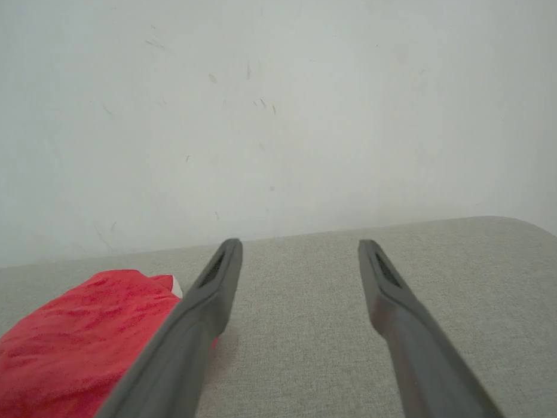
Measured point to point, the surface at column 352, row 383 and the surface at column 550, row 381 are 15.7 centimeters apart.
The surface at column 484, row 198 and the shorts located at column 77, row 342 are 70.9 centimeters apart.
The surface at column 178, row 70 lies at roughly 51.4 centimeters from the camera.
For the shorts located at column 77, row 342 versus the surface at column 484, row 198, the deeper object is the surface at column 484, row 198.
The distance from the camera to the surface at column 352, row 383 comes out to 23.3 centimeters.
